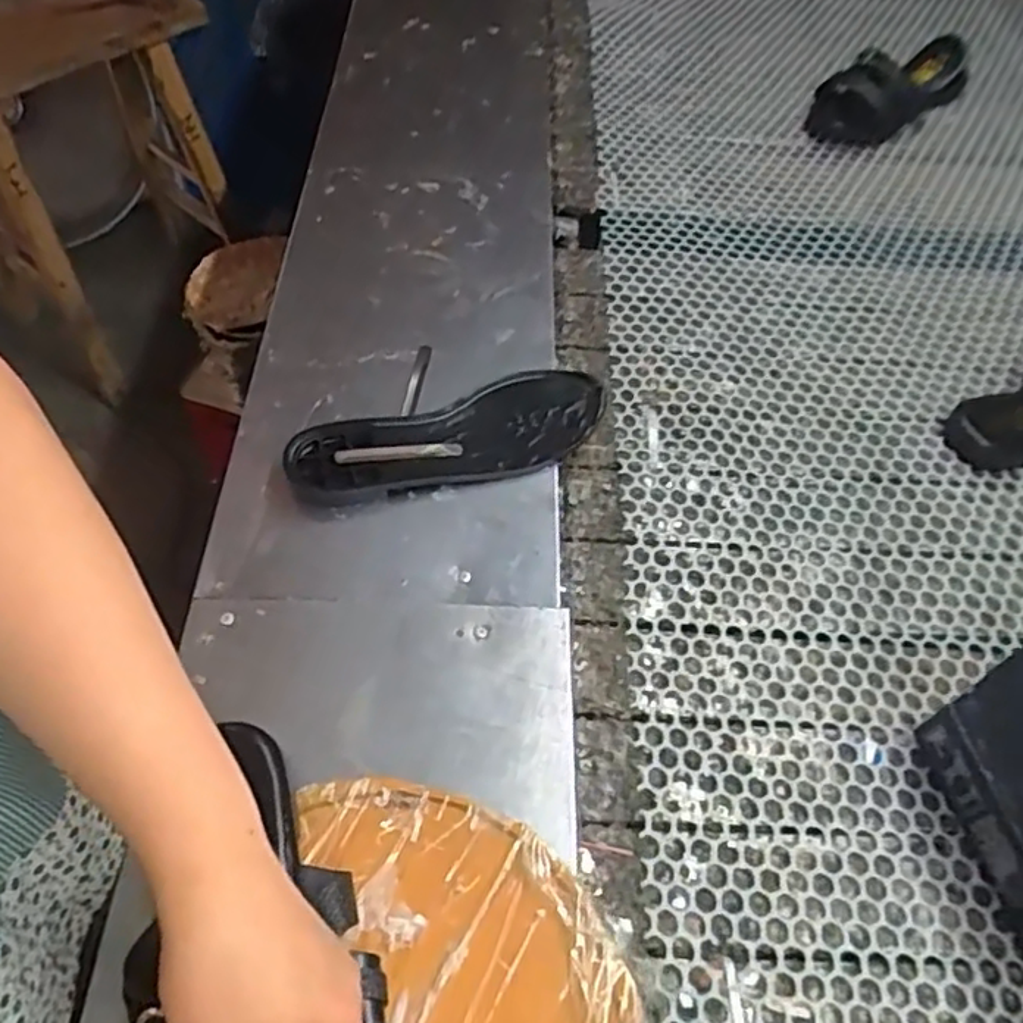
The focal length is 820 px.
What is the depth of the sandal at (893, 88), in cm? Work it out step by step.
Edge pixels: (808, 135), (964, 42)
Physical size ≈ 20.6 cm
Apparent size = √((964 − 808)² + (135 − 42)²) = 182 px
Depth = focal length × physical size / apparent size = 820 × 20.6 / 182 = 92.8 cm
